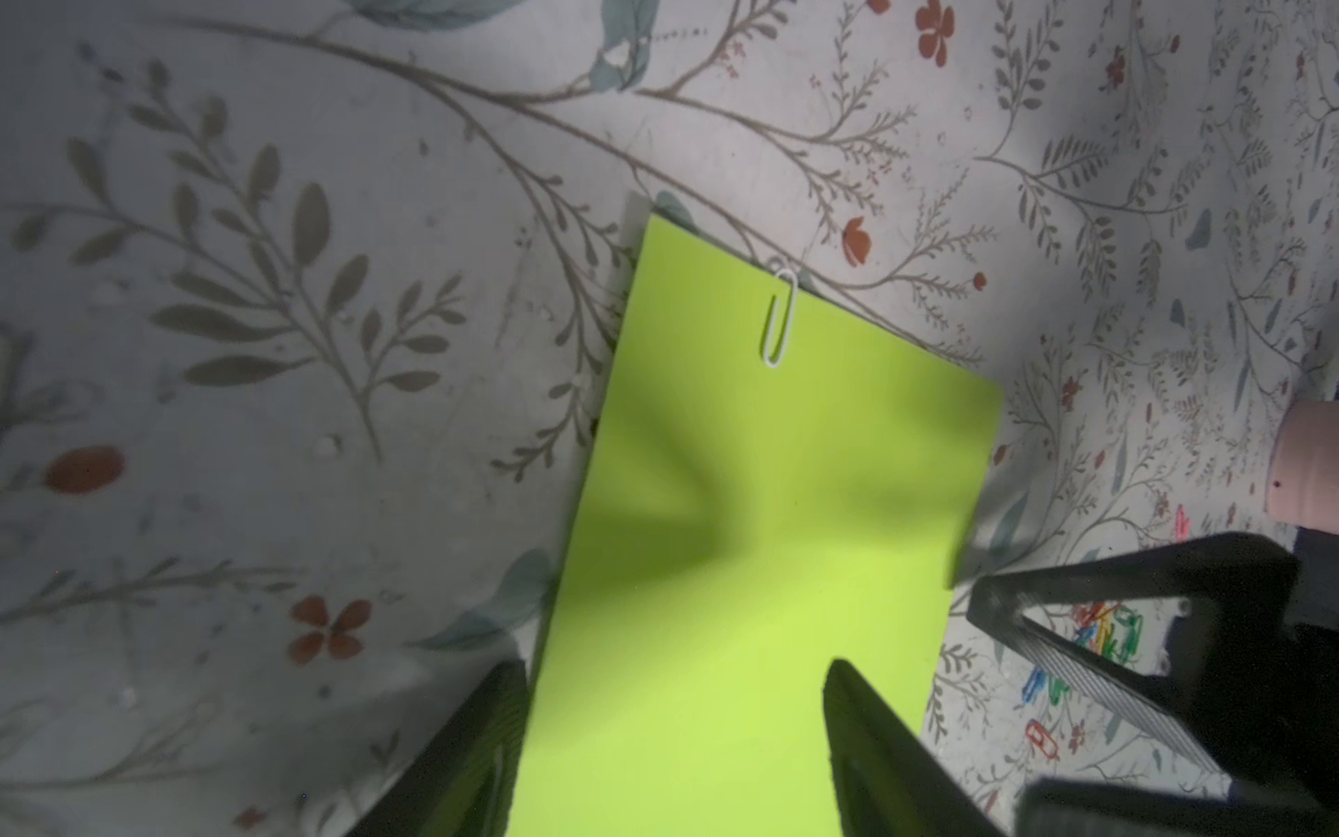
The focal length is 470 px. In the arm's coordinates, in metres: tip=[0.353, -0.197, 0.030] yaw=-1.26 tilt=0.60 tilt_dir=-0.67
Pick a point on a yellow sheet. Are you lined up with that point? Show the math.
Yellow sheet: pixel (778, 495)
Going straight down, the gripper lands at: (632, 637)
Error right in the picture ~ 0.043 m
Error up in the picture ~ 0.025 m
Picture right, in the arm's axes = (cos(yaw), sin(yaw)) = (cos(-1.26), sin(-1.26)) = (0.306, -0.952)
Picture up, in the arm's axes = (-sin(yaw), cos(yaw)) = (0.952, 0.306)
Move = error right * picture right + error up * picture up = 0.043 * (0.306, -0.952) + 0.025 * (0.952, 0.306) = (0.037, -0.033) m
New position = tip + move = (0.353, -0.197) + (0.037, -0.033) = (0.390, -0.230) m
Length of the move = sqrt(0.037**2 + (-0.033)**2) = 0.050 m
Lined up (within 0.02 m)? 0.050 >= 0.02, so no
